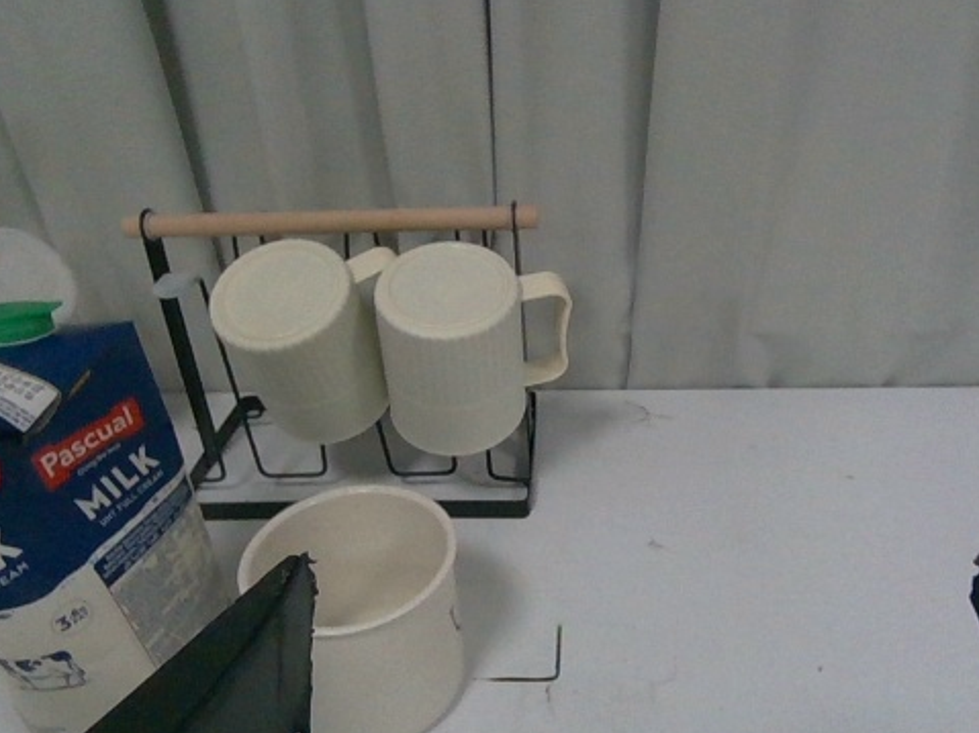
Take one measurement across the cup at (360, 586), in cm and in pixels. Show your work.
Actual span: about 12.1 cm
Edge pixels: (317, 494), (429, 730)
Apparent span = sqrt((429 - 317)^2 + (730 - 494)^2) = 261 px
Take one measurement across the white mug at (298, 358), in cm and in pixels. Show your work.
Actual span: about 11.1 cm
Edge pixels: (295, 432), (304, 239)
Apparent span = sqrt((304 - 295)^2 + (432 - 239)^2) = 193 px
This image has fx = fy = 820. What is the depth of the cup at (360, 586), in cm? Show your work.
Depth = focal length * actual span / apparent span = 820 * 12.1 / 261 = 38.0 cm
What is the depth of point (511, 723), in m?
0.380
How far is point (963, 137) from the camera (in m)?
0.500
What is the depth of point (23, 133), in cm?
50.6
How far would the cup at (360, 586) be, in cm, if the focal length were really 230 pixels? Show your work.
Depth = focal length * actual span / apparent span = 230 * 12.1 / 261 = 10.7 cm
